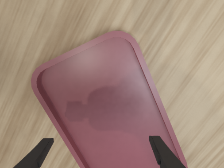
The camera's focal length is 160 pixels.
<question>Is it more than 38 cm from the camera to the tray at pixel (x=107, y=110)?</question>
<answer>No</answer>
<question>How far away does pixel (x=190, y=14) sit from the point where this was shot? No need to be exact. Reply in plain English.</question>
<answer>Close to 14 cm.</answer>
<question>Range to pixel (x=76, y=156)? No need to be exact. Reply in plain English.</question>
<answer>It's about 18 cm away.</answer>
